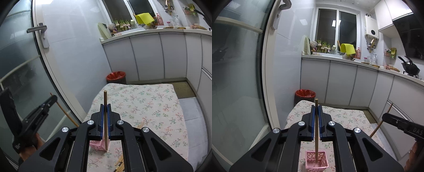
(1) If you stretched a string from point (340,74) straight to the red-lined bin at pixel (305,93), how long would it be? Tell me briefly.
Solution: Roughly 55.1 cm.
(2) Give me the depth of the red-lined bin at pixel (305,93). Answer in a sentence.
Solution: The red-lined bin at pixel (305,93) sits about 108.9 cm away.
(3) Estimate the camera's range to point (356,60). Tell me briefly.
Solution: About 144.5 cm.
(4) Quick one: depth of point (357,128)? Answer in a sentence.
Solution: I'd estimate 6.5 cm.
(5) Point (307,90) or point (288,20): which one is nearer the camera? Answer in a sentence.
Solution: Pretty sure it's point (288,20).
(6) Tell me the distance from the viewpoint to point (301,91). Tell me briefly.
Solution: 108.2 cm, roughly.
